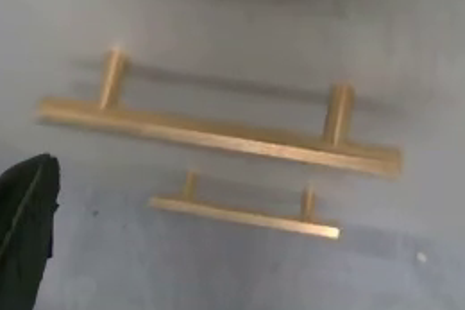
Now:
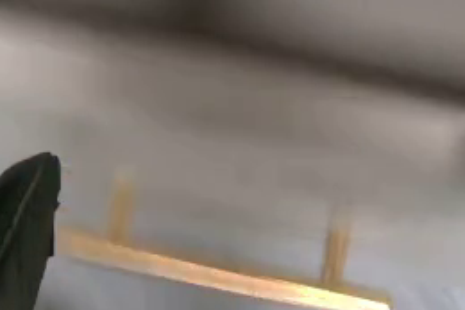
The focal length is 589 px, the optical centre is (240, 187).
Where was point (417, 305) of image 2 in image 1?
out of view
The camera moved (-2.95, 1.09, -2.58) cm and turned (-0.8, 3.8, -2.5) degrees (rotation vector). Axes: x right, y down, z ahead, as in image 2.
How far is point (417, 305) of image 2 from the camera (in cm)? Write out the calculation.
In image 1: out of view, so can't triangulate
Estimated depth ≈ 68.2 cm
